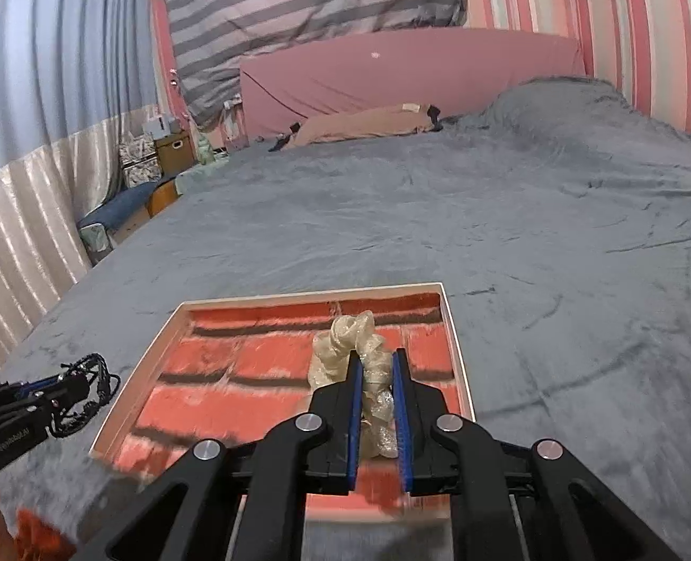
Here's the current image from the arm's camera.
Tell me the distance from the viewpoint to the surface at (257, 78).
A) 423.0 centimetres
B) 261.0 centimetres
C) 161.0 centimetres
C
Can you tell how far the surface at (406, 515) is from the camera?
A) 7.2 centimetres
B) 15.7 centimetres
B
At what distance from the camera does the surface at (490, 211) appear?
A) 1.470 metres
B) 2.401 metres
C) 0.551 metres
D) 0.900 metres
C
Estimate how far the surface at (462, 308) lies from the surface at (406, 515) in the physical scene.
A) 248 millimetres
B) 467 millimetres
A
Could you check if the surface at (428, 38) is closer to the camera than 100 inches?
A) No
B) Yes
B
